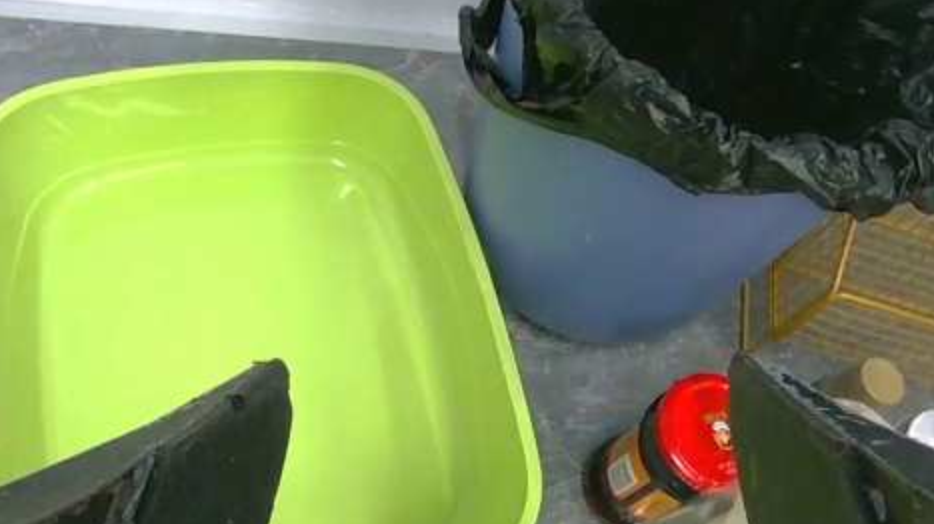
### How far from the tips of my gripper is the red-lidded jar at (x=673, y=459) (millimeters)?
The fingertips are 276 mm from the red-lidded jar at (x=673, y=459).

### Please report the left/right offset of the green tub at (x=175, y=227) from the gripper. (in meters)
Maybe 0.228 m to the left.

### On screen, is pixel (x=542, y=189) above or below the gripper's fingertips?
In the frame, pixel (x=542, y=189) is above the gripper's fingertips.

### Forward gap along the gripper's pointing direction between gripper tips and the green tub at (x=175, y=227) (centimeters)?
Still 28.9 cm.

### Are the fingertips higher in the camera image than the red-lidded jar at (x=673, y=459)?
Yes.

